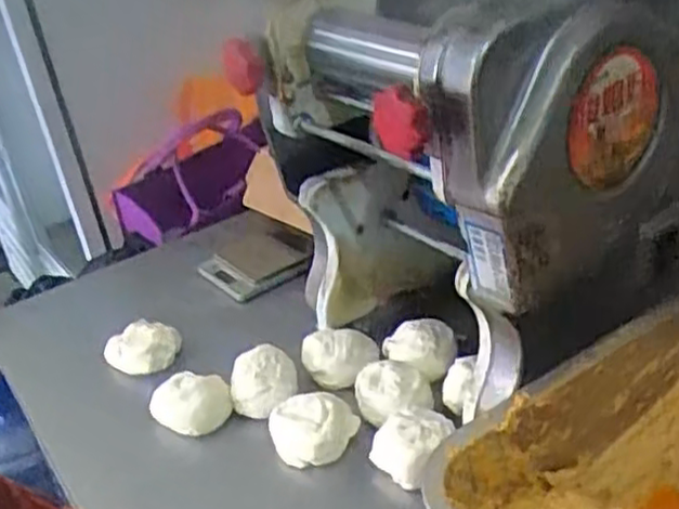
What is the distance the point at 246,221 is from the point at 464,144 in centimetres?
58.1

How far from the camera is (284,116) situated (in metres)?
0.66

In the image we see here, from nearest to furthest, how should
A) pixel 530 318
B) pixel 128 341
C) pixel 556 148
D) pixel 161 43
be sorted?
pixel 530 318 → pixel 556 148 → pixel 128 341 → pixel 161 43

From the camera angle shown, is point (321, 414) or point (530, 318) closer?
point (530, 318)

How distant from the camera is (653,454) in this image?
0.55 m

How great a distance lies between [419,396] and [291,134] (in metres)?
0.25

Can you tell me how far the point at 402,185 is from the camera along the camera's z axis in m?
0.77

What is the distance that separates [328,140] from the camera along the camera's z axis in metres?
0.65

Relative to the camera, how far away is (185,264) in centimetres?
97.8

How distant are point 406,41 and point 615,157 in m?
0.20

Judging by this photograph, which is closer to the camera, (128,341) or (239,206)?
(128,341)

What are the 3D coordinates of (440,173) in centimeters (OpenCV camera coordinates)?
(6.7, -5.4, 52.1)

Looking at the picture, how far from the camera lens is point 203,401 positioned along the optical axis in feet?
2.34

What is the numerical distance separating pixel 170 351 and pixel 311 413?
8.46 inches

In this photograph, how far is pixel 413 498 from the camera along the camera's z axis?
2.078 feet

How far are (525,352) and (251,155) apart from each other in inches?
25.27

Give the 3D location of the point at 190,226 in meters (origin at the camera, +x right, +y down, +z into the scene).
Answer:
(-0.206, -0.038, 1.098)

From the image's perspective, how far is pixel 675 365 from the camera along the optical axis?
0.58m

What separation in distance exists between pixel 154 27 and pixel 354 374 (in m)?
0.73

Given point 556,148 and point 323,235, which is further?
point 323,235

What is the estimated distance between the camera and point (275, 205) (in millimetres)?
1018

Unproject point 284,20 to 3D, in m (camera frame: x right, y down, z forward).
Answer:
(-0.045, -0.190, 0.639)

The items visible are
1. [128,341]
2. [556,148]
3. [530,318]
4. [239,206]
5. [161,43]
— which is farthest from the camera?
[161,43]
